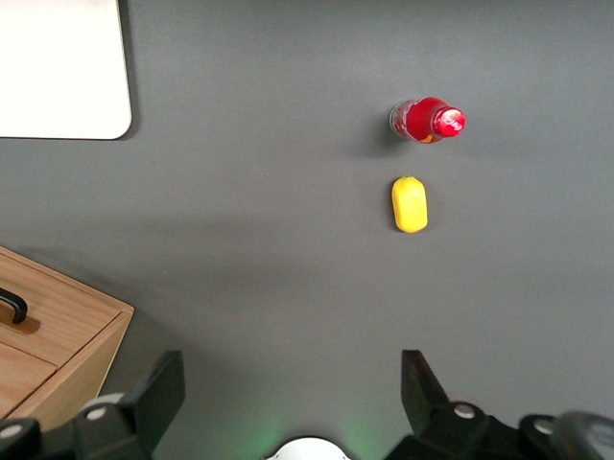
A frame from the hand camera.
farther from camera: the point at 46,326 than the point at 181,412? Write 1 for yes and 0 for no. 0
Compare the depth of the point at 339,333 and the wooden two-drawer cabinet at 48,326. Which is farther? the point at 339,333
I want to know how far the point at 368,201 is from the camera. about 21.5 inches
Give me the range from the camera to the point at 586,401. about 25.4 inches
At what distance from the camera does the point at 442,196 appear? about 21.3 inches
